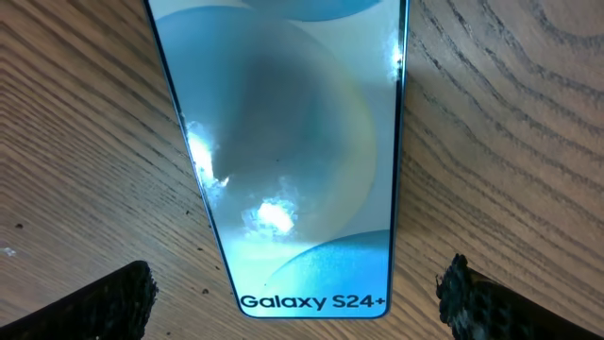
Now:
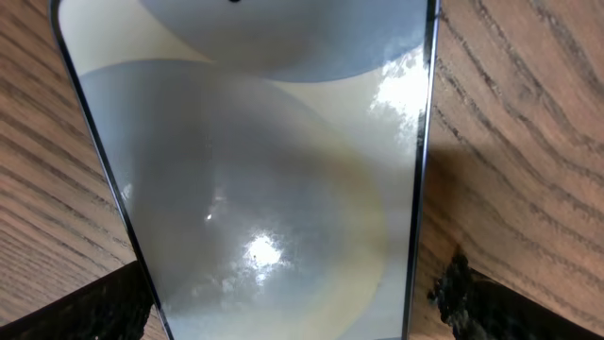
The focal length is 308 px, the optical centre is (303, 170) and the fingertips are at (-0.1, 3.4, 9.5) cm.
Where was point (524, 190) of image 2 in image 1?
[490, 111]
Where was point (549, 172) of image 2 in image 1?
[510, 96]
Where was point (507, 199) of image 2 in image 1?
[477, 119]
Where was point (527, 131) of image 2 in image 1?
[491, 61]
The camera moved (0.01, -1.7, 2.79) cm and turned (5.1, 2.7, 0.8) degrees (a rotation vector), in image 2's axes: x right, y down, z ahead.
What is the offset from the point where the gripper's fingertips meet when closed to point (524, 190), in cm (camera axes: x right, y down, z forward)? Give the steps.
In image 1: (490, 111)
Lens distortion: small
Without the rotation = (490, 111) rotated by (-5.1, -2.7, -0.8) degrees = (468, 138)
Disparity in x = 468 - 524 = -56 px
Pixels from centre = 468 - 303 = 165 px
Depth = (focal length * move right - pixels from centre * move ahead) / disparity = (308 * 0.01 - 165 * 2.79) / (-56) = (3.08 - 460.35) / (-56) = -457.27 / (-56) = 8.2 cm
Right of the camera = (x - centre x) * depth / focal length = (524 - 303) * 8.2 / 308 = 5.9 cm
Down from the camera = (y - centre y) * depth / focal length = (190 - 170) * 8.2 / 308 = 0.5 cm
Offset = (right, down, depth) - fingertips = (5.9, 0.5, 8.2) - (-0.1, 3.4, 9.5) = (6.0, -2.9, -1.3) cm
Between the fingers? no
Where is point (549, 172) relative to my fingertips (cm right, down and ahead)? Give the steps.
In image 1: (510, 96)
Lens distortion: small
Without the rotation = (510, 96) rotated by (-5.1, -2.7, -0.8) degrees = (485, 124)
Disparity in x = 485 - 549 = -64 px
Pixels from centre = 485 - 303 = 182 px
Depth = (focal length * move right - pixels from centre * move ahead) / disparity = (308 * 0.01 - 182 * 2.79) / (-64) = (3.08 - 507.78) / (-64) = -504.7 / (-64) = 7.9 cm
Right of the camera = (x - centre x) * depth / focal length = (549 - 303) * 7.9 / 308 = 6.3 cm
Down from the camera = (y - centre y) * depth / focal length = (172 - 170) * 7.9 / 308 = 0.1 cm
Offset = (right, down, depth) - fingertips = (6.3, 0.1, 7.9) - (-0.1, 3.4, 9.5) = (6.4, -3.3, -1.6) cm
Between the fingers? no
